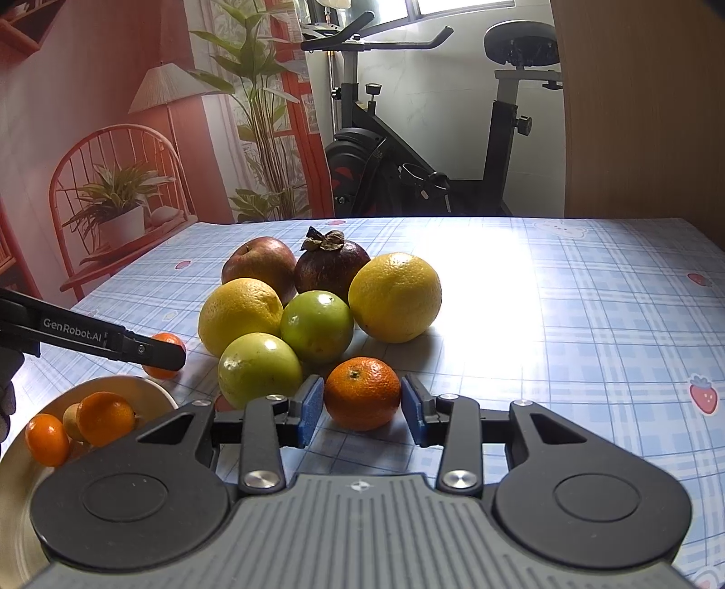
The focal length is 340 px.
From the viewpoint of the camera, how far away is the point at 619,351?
0.17 m

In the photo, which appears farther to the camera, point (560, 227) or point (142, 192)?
point (142, 192)

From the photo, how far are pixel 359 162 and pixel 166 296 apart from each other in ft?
3.09

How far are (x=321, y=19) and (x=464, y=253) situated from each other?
1.64 meters

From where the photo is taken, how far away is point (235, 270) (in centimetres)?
24.8

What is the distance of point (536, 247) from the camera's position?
11.82 inches

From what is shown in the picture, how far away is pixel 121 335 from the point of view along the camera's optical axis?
0.473 feet

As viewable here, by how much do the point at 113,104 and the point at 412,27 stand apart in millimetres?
1057

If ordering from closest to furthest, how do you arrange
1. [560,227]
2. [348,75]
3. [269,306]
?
[269,306] → [560,227] → [348,75]

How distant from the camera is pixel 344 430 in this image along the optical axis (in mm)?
168

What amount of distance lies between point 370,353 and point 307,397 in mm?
107

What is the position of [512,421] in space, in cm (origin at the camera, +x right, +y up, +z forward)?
(4.1, -3.3, 8.2)

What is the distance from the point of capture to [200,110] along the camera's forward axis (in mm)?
783

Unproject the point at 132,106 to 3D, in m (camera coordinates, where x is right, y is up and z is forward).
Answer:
(-0.613, 0.520, 0.638)

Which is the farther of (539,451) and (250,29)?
(250,29)

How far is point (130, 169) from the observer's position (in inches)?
27.79

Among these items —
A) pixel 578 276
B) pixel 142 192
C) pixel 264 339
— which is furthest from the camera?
pixel 142 192

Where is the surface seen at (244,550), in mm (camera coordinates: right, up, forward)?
(-17, -37, 38)

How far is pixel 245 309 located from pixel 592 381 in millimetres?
209

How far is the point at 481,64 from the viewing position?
2.929 ft

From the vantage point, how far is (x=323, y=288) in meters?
0.23

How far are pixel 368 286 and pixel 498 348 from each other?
3.52 inches

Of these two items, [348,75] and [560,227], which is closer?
[560,227]
